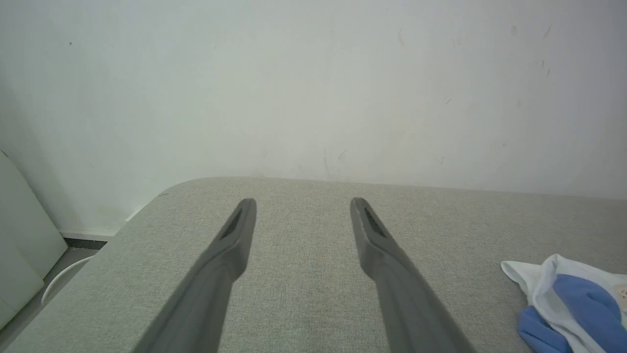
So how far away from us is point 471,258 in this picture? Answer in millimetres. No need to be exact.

Around 245 millimetres

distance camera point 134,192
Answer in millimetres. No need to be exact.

Around 636 millimetres

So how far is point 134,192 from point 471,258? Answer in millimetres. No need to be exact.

Around 747 millimetres

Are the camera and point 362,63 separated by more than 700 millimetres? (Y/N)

N

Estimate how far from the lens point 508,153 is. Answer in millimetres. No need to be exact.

Around 526 millimetres

